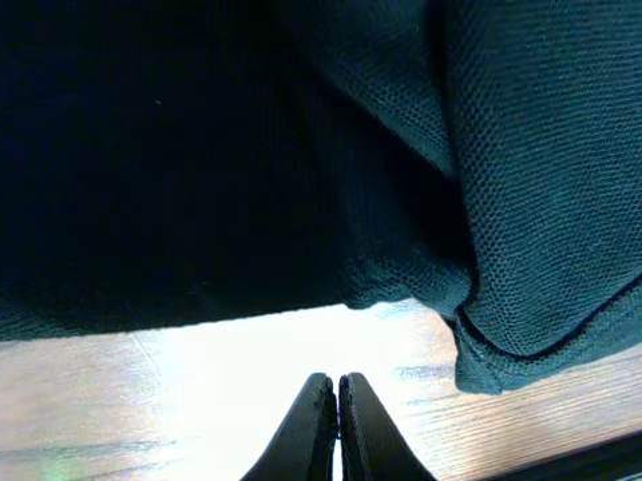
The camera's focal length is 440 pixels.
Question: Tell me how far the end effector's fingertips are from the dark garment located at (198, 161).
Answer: Roughly 5.7 cm.

